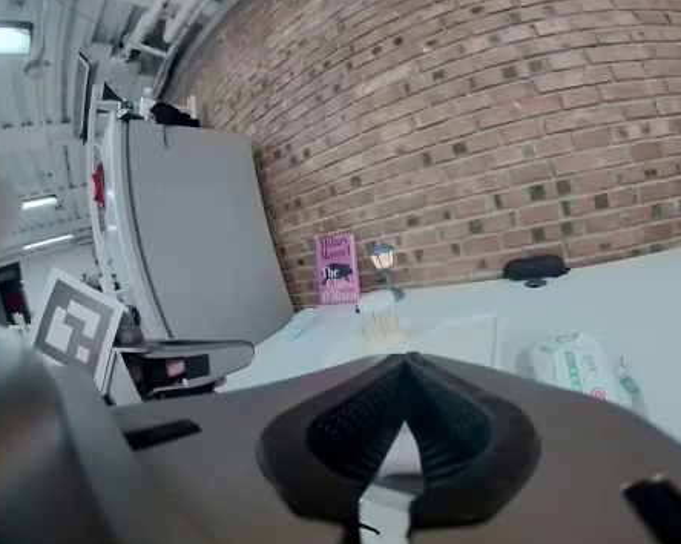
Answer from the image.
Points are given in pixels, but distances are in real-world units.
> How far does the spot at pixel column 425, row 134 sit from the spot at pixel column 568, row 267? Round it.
23 inches
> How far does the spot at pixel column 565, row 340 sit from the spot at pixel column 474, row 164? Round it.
20 inches
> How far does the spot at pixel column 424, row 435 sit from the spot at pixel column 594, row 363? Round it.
10 inches
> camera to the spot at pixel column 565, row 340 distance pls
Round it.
8 inches
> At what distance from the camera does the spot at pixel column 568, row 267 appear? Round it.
17 inches
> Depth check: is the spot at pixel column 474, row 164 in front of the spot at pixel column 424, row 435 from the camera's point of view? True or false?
false
